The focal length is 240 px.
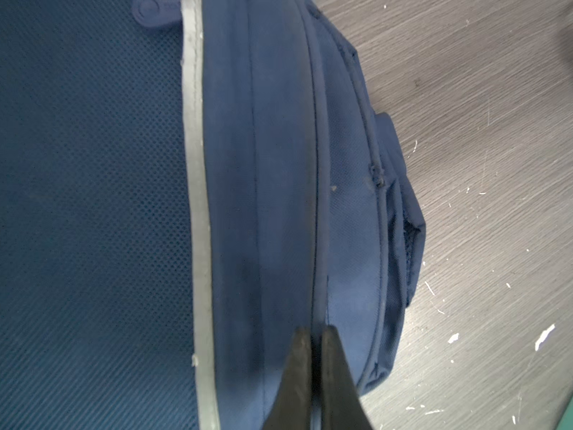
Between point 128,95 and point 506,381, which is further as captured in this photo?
point 506,381

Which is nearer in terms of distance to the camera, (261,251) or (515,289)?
(261,251)

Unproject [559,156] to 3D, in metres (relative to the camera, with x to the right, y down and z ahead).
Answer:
(0.311, -0.062, 0.238)

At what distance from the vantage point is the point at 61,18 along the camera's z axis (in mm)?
106

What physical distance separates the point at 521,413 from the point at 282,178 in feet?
1.21

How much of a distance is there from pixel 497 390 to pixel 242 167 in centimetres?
34.4

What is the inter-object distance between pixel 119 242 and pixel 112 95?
0.06 m

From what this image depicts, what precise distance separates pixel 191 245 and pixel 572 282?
0.40m

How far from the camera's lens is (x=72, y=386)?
103 millimetres

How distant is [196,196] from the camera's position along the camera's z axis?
0.322 feet

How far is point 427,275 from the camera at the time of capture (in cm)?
23.5

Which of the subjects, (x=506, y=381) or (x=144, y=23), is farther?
(x=506, y=381)

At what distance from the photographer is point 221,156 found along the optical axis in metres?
0.10

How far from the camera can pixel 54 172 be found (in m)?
0.11

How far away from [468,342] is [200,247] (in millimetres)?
290

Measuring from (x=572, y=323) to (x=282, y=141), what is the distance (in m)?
0.39

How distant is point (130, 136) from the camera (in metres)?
0.10

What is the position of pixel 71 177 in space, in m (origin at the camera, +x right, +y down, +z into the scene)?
(-0.084, -0.014, 0.105)

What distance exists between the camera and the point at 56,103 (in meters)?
0.11

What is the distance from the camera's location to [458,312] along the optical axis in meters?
0.24

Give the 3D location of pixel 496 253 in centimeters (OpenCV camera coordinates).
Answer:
(22.7, 4.0, 23.8)
